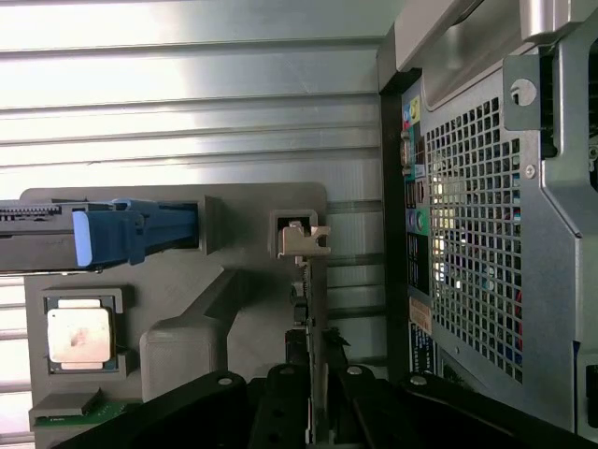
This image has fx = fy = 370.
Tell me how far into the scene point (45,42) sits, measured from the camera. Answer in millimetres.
264 millimeters.
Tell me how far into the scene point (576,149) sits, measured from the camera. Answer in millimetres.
120 millimeters.
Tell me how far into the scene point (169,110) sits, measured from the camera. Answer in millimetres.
267 millimeters.
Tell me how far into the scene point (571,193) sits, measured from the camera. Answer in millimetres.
118 millimeters.
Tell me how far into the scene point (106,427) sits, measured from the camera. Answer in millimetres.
77 millimeters.
